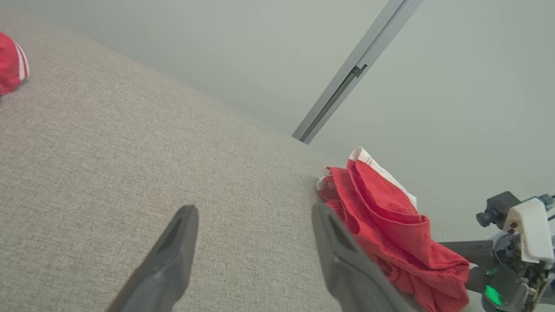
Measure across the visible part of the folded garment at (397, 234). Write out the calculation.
True span ≈ 18.6 cm
Opposite edges: (342, 168), (461, 309)
Apparent span = √((461 - 342)² + (309 - 168)²) = 185 px
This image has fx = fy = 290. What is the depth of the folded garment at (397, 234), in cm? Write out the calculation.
Distance from the camera = focal length · true span / apparent span = 290 · 18.6 / 185 = 29.2 cm
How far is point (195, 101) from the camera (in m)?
0.384
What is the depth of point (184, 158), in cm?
26.9
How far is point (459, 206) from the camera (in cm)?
105.0
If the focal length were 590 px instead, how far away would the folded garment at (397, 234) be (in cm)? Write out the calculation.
Distance from the camera = focal length · true span / apparent span = 590 · 18.6 / 185 = 59.3 cm
